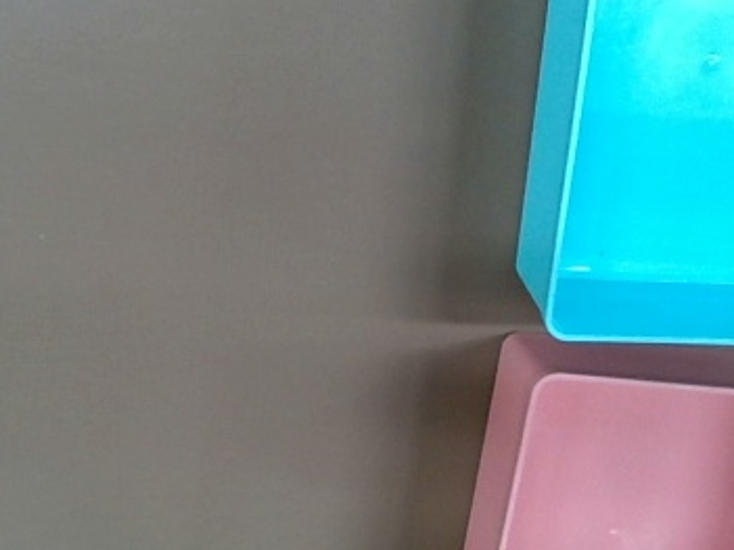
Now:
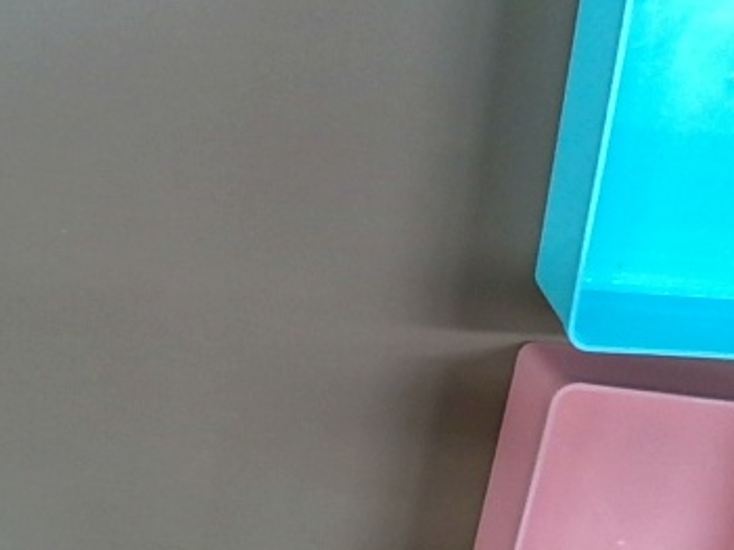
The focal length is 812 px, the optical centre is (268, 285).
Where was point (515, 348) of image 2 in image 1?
[499, 339]
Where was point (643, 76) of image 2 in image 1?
[617, 61]
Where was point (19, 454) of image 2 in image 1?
[7, 460]
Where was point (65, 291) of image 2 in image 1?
[46, 296]
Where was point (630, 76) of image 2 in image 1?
[605, 61]
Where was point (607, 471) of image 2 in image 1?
[597, 460]
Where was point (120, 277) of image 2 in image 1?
[99, 280]
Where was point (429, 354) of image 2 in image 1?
[413, 348]
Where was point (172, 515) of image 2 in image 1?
[162, 517]
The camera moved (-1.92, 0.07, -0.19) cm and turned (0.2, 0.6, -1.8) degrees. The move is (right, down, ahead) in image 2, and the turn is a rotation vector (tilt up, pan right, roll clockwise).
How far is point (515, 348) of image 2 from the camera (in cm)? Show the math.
Match in image 1: (499, 339)
Lens distortion: small
With the camera's turn undone = (499, 339) rotated by (-0.2, -0.6, 1.8) degrees = (488, 349)
Shift in x = 488 − 515 = -27 px
Pixels from centre = 488 − 268 = 220 px
Depth = (focal length × move right − pixels from centre × move ahead) / shift = (812 × (-1.92) − 220 × (-0.19)) / (-27) = (-1559.04 − (-41.8)) / (-27) = -1517.24 / (-27) = 56.2 cm
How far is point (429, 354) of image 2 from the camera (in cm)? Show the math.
Match in image 1: (413, 348)
Lens distortion: small
With the camera's turn undone = (413, 348) rotated by (-0.2, -0.6, 1.8) degrees = (402, 355)
Shift in x = 402 − 429 = -27 px
Pixels from centre = 402 − 268 = 134 px
Depth = (focal length × move right − pixels from centre × move ahead) / shift = (812 × (-1.92) − 134 × (-0.19)) / (-27) = (-1559.04 − (-25.46)) / (-27) = -1533.58 / (-27) = 56.8 cm
